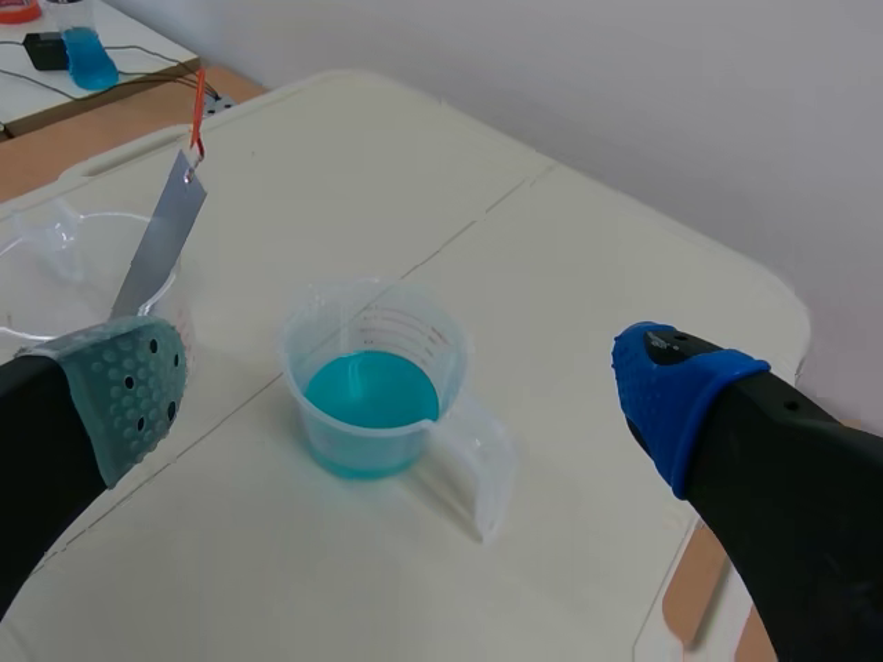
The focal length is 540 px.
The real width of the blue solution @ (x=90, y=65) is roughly 6.1 cm.
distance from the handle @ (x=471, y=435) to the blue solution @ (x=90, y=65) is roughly 97.0 cm
